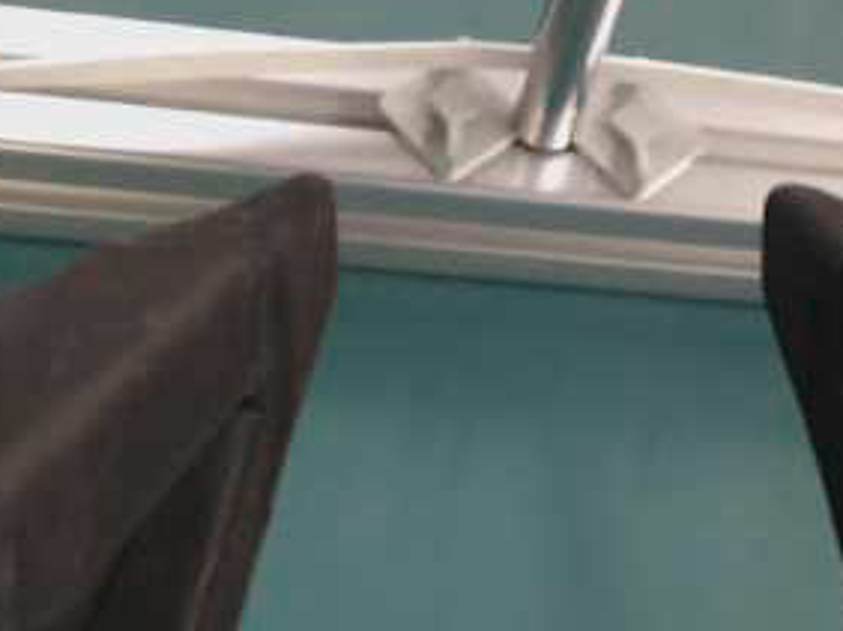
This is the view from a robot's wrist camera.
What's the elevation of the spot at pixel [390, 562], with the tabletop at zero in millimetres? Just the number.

0

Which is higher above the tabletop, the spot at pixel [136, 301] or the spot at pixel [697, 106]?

spot at pixel [136, 301]

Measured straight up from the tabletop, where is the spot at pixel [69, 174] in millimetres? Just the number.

18

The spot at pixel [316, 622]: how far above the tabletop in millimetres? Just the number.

0

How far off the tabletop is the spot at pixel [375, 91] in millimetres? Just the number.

27

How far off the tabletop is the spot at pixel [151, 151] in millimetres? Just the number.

25

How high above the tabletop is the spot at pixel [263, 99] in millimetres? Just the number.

23

